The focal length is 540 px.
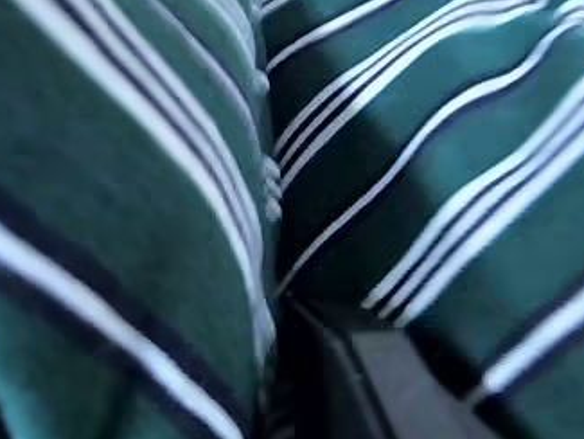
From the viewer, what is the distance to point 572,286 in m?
0.090

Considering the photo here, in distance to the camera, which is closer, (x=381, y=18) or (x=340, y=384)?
(x=340, y=384)

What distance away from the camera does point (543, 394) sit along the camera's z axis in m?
0.086

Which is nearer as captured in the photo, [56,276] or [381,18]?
[56,276]

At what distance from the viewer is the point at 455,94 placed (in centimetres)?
11.7

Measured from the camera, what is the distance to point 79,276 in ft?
0.188

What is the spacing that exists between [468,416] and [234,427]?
28 mm

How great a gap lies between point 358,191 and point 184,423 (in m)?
0.063

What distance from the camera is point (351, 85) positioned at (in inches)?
4.98

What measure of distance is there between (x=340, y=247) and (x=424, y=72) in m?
0.043

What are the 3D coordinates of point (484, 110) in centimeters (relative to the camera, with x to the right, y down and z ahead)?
(3.6, -2.1, 11.3)

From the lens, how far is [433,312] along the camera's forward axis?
9.5 cm

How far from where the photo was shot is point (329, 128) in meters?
0.122

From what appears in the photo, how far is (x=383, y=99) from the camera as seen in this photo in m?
0.121

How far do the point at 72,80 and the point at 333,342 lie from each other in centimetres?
4.7

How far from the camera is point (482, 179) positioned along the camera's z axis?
10.5 cm

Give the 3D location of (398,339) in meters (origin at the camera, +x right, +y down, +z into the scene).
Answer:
(0.014, 0.016, 0.077)

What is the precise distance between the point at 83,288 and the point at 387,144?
0.243 feet

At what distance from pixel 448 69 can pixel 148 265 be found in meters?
0.083

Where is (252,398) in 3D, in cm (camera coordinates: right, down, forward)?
(-0.5, 2.4, 7.3)
